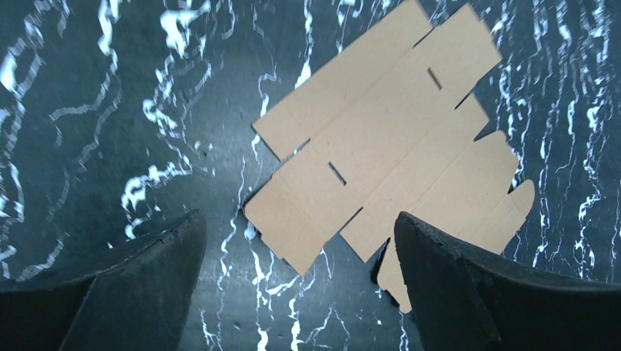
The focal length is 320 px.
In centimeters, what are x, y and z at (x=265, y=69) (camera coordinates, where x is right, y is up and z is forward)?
(-3.8, 10.6, 30.9)

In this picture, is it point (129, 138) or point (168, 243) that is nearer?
point (168, 243)

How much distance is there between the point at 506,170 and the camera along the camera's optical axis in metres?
0.421

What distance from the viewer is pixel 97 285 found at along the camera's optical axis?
0.070 meters

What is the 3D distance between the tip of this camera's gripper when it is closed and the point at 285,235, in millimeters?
166

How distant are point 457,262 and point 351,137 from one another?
26.0 centimetres

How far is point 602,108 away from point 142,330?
68.3 cm

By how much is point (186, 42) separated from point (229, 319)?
0.257 meters

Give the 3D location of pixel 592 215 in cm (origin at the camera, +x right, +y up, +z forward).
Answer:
(44.7, -5.7, 48.6)

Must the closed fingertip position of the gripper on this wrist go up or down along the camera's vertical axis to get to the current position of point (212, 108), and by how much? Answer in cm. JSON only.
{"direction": "up", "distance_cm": 8.2}

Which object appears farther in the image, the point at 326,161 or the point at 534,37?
the point at 534,37

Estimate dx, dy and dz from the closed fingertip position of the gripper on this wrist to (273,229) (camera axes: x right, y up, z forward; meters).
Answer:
(-0.028, -0.031, 0.157)

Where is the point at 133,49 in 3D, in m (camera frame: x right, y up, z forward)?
(-0.147, 0.111, 0.269)

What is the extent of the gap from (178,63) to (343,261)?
0.250 meters

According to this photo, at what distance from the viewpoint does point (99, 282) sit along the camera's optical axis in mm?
71

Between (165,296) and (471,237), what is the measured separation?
391 millimetres

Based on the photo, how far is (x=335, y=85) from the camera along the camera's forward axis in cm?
33.5

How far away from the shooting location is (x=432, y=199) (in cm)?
37.5

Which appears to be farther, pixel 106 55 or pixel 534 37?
pixel 534 37

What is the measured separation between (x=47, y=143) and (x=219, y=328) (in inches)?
8.30

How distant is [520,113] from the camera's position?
434 millimetres

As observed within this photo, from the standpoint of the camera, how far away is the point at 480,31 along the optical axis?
0.412 m

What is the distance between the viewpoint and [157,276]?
0.324 feet

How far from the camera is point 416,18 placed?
0.375 meters

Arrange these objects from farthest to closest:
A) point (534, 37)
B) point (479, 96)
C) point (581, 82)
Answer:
1. point (581, 82)
2. point (534, 37)
3. point (479, 96)

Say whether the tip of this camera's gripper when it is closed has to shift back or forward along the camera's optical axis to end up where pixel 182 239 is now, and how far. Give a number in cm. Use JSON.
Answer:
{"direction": "back", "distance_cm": 3.1}

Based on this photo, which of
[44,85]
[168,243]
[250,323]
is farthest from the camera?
[250,323]
